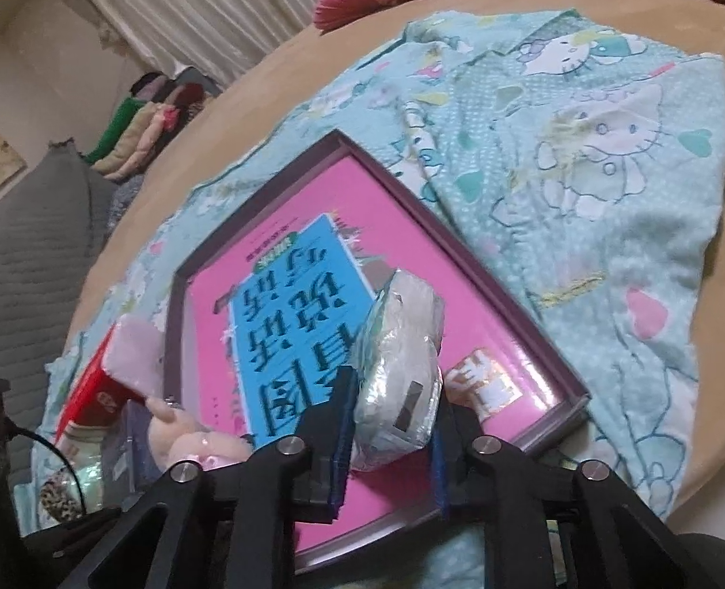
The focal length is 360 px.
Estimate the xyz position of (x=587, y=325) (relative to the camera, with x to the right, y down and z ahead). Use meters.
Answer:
(0.097, 0.014, 0.132)

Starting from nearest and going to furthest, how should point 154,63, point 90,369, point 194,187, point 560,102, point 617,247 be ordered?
point 617,247 → point 560,102 → point 90,369 → point 194,187 → point 154,63

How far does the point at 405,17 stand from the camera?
57.0cm

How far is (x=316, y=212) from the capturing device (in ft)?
0.97

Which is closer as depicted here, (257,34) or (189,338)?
(189,338)

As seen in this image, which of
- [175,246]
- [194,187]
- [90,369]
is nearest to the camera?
[90,369]

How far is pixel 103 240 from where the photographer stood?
1221 mm

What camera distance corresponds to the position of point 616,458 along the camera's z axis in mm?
98

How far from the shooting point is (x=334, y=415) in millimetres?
93

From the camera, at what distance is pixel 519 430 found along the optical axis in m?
0.13

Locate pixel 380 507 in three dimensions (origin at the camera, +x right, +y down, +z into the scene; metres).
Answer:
(0.006, 0.095, 0.139)

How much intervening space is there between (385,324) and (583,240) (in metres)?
0.11

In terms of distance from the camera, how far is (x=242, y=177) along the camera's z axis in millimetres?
493

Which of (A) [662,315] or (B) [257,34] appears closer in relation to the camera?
(A) [662,315]

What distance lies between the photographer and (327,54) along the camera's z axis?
26.87 inches

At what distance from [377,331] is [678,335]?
12.3cm

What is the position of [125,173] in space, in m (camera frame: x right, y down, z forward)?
(-1.324, -0.647, 1.565)

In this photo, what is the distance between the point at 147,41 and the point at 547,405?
3.04 meters

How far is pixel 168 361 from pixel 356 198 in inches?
8.07

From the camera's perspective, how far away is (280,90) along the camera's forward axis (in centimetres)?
70.0

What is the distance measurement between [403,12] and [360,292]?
0.73m

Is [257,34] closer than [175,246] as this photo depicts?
No

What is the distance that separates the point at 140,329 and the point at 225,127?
731 mm
